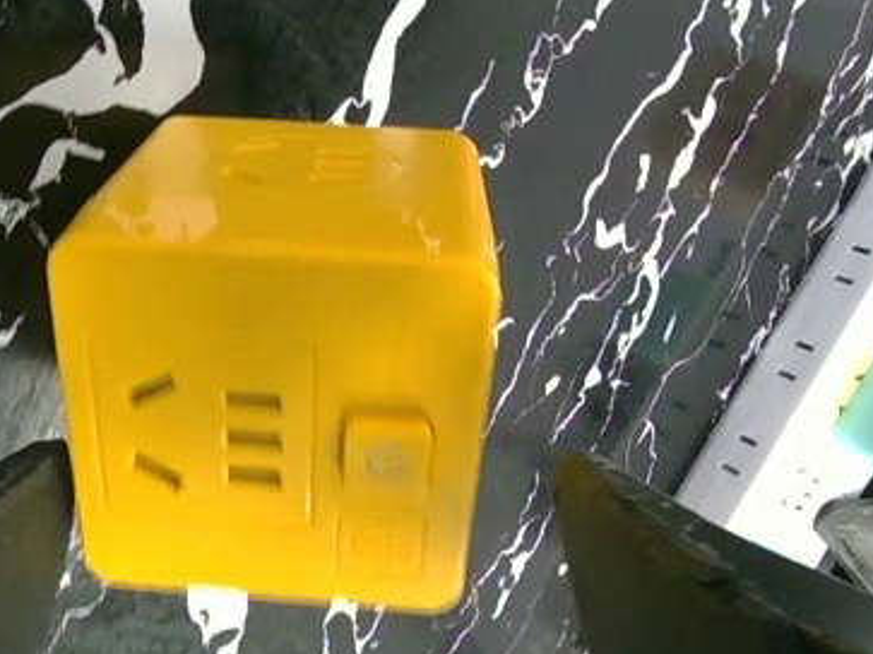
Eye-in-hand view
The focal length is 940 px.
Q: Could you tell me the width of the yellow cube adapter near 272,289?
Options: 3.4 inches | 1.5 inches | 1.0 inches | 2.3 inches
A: 2.3 inches
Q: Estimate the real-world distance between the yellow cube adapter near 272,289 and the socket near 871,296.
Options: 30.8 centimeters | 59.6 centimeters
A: 30.8 centimeters
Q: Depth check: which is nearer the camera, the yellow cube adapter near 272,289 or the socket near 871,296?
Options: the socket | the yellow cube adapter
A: the yellow cube adapter
